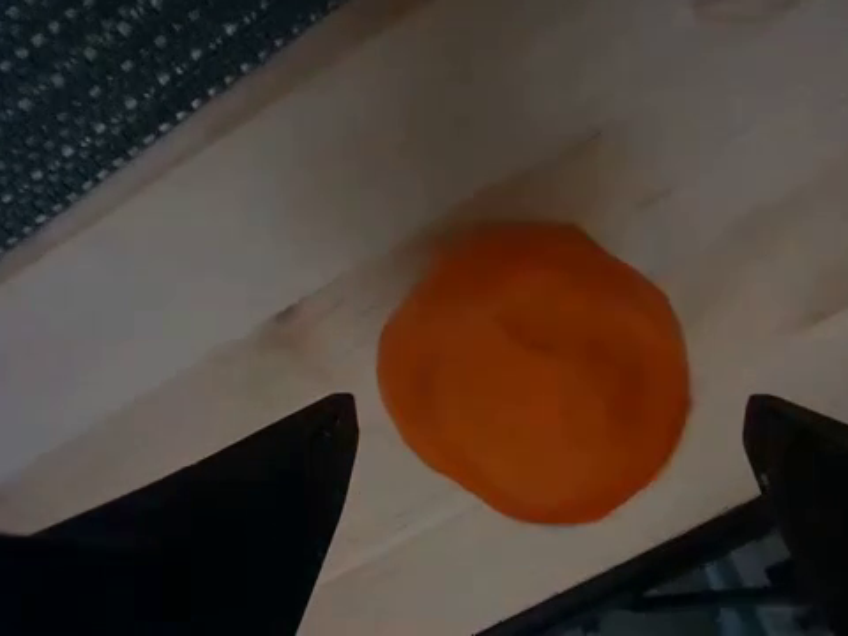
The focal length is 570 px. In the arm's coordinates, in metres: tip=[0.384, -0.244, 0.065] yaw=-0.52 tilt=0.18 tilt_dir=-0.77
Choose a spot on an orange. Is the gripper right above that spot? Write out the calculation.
Orange: at (536, 370)
Spot straight below the gripper: (553, 411)
Offset right in the image ≈ -0.003 m
Offset up in the image ≈ 0.009 m
Image right, in the arm's axes = (cos(yaw), sin(yaw)) = (cos(-0.52), sin(-0.52)) = (0.868, -0.497)
Image up, in the arm's axes = (-sin(yaw), cos(yaw)) = (0.497, 0.868)
Move = offset right × image right + offset up × image up = -0.003 × (0.868, -0.497) + 0.009 × (0.497, 0.868) = (0.002, 0.009) m
Target = tip + move = (0.384, -0.244) + (0.002, 0.009) = (0.386, -0.235) m
Distance to move = √(0.002² + 0.009²) = 0.009 m
Lined up (within 0.02 m)? 0.009 < 0.02, so yes
